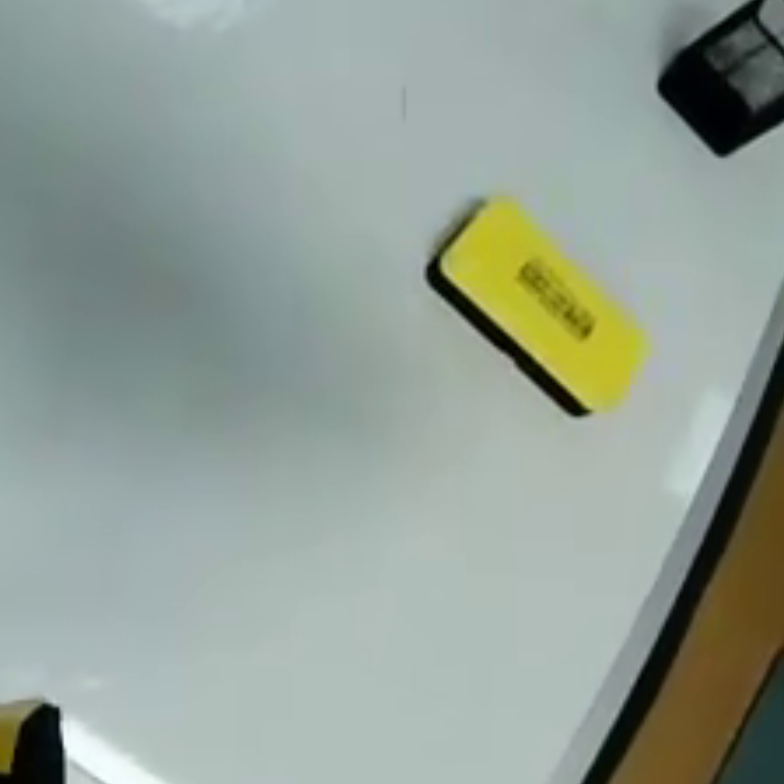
Report the longest visible dimension of the eraser.
A) 70cm B) 12cm C) 38cm D) 21cm
Answer: B
For this image, determine the depth of the eraser.
A) 34cm B) 61cm C) 108cm
Answer: A
depth from camera for the whiteboard
A) 28cm B) 57cm
Answer: A
